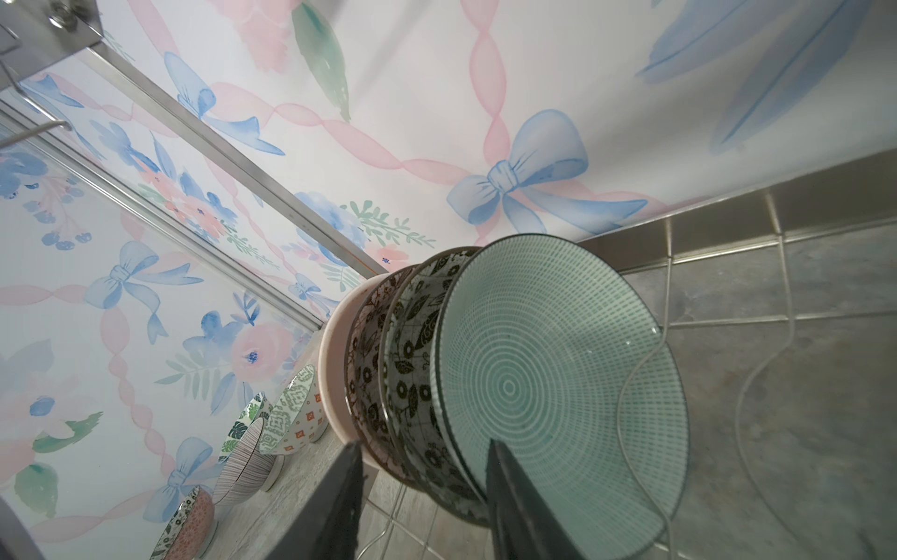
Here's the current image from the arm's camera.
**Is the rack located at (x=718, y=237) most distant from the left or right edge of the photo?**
left

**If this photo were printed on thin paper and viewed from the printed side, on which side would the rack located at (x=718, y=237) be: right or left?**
right

